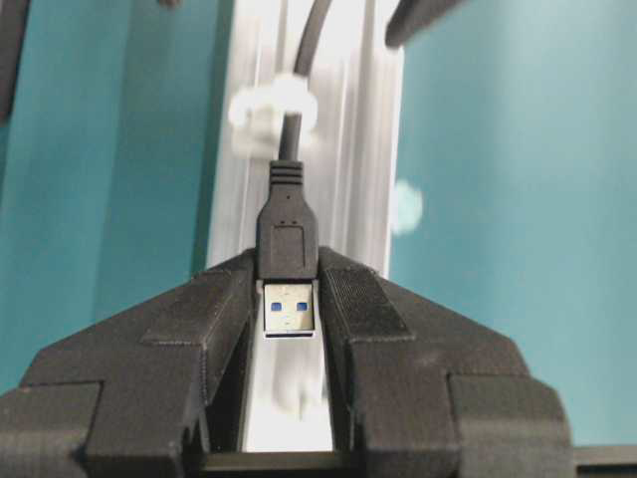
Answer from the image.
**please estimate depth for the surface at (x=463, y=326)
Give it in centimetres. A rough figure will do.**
Roughly 9 cm.

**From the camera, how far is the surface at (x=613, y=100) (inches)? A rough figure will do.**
Roughly 10 in.

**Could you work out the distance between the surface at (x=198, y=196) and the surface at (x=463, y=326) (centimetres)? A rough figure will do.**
Roughly 16 cm.

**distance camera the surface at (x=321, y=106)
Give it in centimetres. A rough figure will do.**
Roughly 22 cm.

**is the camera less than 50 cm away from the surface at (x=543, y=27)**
Yes.

